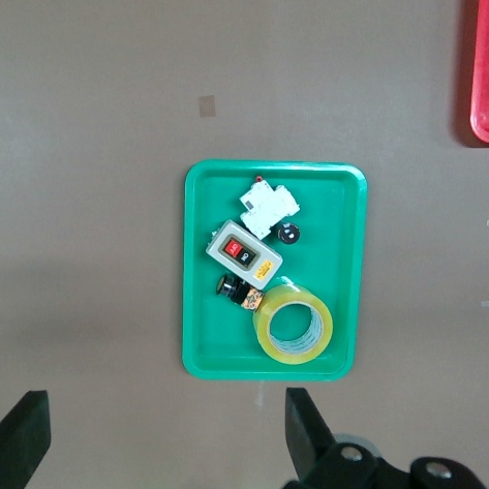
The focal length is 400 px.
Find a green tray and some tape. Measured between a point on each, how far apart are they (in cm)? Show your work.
Green tray: pixel (222, 348), depth ~ 63.8 cm
Tape: pixel (300, 349), depth ~ 59.9 cm
Offset in the image plane ~ 11.4 cm
Depth offset = 63.8 - 59.9 = 3.9 cm
Straight-line distance = sqrt(offset in the image plane**2 + depth offset**2) = sqrt(11.4**2 + 3.9**2) = 12.0 cm
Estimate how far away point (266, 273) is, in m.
0.571
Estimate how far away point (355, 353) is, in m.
0.640
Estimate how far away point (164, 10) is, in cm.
57.3
